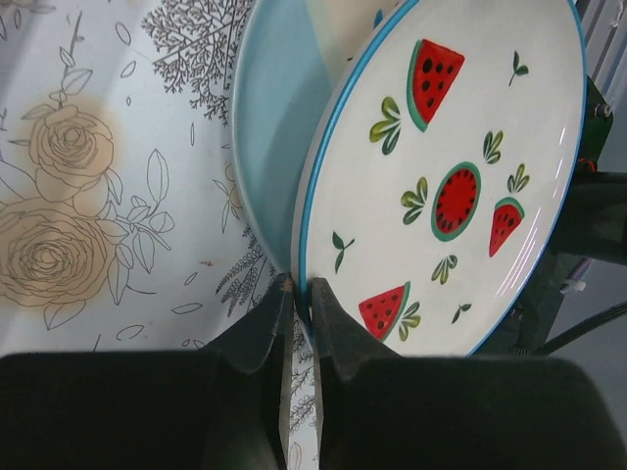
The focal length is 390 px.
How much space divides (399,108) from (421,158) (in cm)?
2.9

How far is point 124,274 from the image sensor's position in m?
0.15

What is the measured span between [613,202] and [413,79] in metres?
0.19

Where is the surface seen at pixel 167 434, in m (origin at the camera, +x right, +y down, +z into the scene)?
(-0.011, 0.016, 0.031)

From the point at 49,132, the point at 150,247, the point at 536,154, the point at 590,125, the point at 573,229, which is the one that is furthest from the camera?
the point at 590,125

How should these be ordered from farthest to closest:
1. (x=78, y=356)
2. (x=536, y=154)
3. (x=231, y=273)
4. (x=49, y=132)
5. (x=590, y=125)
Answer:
1. (x=590, y=125)
2. (x=536, y=154)
3. (x=231, y=273)
4. (x=49, y=132)
5. (x=78, y=356)

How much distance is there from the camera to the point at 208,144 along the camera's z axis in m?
0.16

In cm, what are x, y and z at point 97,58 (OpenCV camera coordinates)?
(-7.4, -6.4, 13.6)

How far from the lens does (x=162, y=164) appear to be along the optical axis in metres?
0.15

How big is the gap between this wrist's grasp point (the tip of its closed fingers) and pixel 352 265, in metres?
0.03

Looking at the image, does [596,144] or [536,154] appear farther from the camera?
[596,144]

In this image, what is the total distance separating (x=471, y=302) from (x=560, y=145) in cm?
10.5

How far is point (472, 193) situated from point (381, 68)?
0.309 ft

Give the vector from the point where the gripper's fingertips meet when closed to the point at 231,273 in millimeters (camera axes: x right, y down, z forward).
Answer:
(-33, -2, 29)

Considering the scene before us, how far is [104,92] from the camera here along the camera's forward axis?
139 millimetres

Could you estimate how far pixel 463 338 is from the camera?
9.17 inches

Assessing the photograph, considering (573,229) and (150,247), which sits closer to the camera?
(150,247)

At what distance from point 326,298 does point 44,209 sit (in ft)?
0.35

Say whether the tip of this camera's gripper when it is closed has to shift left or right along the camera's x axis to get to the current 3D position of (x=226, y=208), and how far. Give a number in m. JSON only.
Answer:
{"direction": "left", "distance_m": 0.034}

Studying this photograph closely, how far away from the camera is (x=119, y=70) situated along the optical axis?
0.14 m

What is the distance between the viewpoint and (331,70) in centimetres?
17.4

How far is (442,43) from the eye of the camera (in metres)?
0.15

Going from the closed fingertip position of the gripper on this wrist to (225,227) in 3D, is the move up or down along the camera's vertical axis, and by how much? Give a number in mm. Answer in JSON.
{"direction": "up", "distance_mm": 23}

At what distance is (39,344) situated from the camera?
0.470ft

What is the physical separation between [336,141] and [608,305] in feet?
1.39

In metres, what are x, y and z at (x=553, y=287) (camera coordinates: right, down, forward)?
(0.215, 0.042, 0.330)

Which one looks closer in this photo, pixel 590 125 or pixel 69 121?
pixel 69 121
